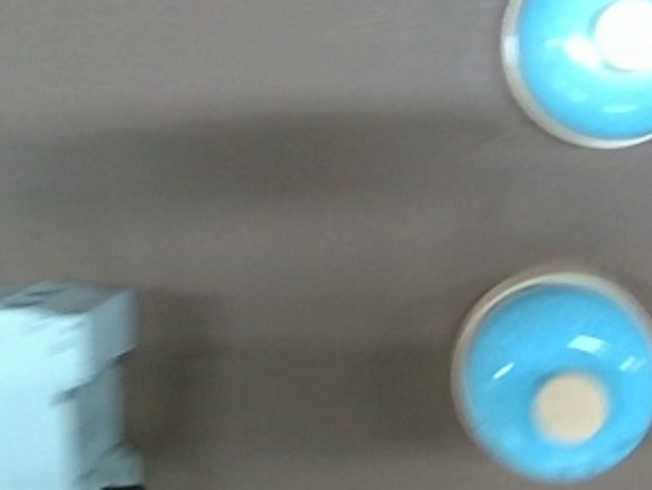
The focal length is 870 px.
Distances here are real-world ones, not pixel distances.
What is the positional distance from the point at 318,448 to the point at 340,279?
57mm

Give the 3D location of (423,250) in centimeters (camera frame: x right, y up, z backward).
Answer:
(3.2, -0.2, -27.9)

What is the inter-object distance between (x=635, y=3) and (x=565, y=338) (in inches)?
3.79

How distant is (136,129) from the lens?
28.6 centimetres

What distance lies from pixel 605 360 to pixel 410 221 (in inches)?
2.97

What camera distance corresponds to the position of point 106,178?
29.0 centimetres

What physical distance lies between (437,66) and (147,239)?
0.355 feet

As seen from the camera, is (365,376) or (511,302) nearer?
(511,302)

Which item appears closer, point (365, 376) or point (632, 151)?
point (632, 151)

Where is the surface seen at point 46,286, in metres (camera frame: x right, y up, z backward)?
(-0.088, -0.013, -0.295)

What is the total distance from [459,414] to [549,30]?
12.8cm

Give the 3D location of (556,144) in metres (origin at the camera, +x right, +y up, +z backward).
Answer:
(0.073, 0.032, -0.267)

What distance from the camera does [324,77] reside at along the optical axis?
27.5cm

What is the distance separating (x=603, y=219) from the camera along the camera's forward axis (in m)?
0.27

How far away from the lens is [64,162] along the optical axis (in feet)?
0.96

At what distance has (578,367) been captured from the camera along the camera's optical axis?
24.4 cm

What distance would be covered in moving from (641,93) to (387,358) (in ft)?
0.39

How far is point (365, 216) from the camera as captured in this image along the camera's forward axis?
280 millimetres

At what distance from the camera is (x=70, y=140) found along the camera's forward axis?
0.952ft

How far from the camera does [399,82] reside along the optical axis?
0.27m
